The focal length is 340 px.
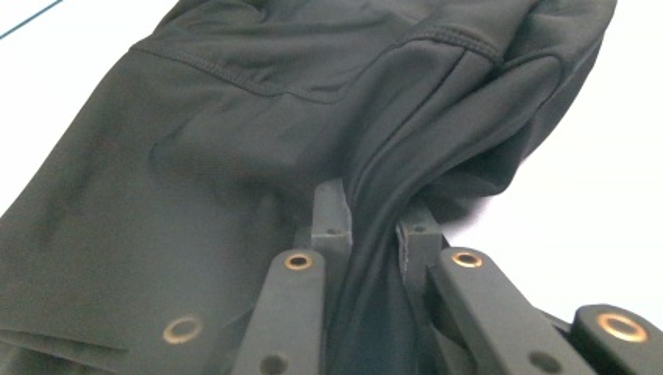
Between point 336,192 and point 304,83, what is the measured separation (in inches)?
3.36

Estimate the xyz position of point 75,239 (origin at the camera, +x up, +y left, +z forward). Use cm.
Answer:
(-2.5, 12.2, 16.2)

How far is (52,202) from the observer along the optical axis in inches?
6.50

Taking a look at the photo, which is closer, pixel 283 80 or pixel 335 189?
pixel 335 189

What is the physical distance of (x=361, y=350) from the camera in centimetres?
9.1

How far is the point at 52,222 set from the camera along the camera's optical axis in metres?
0.163

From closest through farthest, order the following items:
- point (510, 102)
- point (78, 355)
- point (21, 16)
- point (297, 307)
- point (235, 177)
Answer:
point (297, 307)
point (510, 102)
point (78, 355)
point (235, 177)
point (21, 16)

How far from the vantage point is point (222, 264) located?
0.137 metres

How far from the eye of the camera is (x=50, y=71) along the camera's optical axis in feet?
0.739

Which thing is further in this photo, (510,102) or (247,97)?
(247,97)

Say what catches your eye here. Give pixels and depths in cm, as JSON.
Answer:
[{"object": "black garment", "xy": [235, 141], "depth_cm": 16.4}]

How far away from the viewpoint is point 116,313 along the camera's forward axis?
0.440 feet

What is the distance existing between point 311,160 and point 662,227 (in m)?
0.143

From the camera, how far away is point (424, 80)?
94 mm

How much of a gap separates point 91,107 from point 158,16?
0.092m

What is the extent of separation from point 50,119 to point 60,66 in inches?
2.05

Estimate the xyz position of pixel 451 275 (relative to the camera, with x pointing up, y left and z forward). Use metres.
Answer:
(-0.018, -0.024, 0.067)

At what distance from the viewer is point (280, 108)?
16.5 cm
